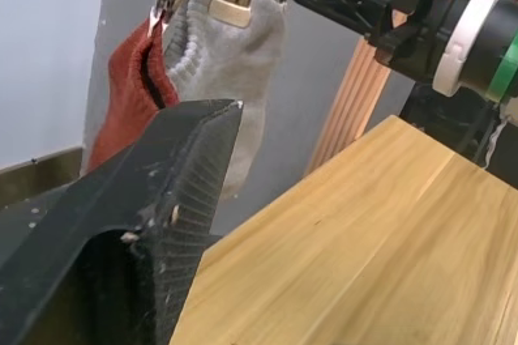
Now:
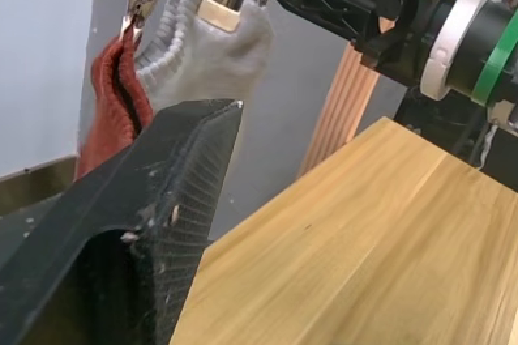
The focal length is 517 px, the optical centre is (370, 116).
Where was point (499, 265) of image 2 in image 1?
[506, 265]
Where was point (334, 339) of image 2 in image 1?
[343, 334]
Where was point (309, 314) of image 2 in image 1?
[319, 309]
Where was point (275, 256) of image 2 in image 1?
[286, 251]
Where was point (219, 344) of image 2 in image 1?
[231, 336]
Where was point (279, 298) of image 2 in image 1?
[290, 293]
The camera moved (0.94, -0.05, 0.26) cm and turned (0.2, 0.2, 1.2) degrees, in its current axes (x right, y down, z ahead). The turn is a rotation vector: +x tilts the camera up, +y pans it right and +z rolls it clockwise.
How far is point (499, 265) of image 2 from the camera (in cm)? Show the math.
Same point in image 1: (506, 265)
Lens distortion: small
Corrected for the turn = (506, 265) rotated by (-0.2, -0.2, -1.2) degrees = (507, 264)
Shift in x = 507 − 499 = 8 px, too small to triangulate
Depth by eye ≈ 54.6 cm
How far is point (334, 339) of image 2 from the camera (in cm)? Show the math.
Same point in image 1: (343, 334)
Lens distortion: small
Corrected for the turn = (343, 334) rotated by (-0.2, -0.2, -1.2) degrees = (346, 337)
Shift in x = 346 − 334 = 12 px
Pixels from centre = 346 − 370 = -24 px
Depth = (focal length × move right − pixels from centre × move ahead) ÷ shift = (517 × 0.94 − (-24) × 0.26) ÷ 12 = (485.98 − (-6.24)) ÷ 12 = 492.22 ÷ 12 = 41.0 cm
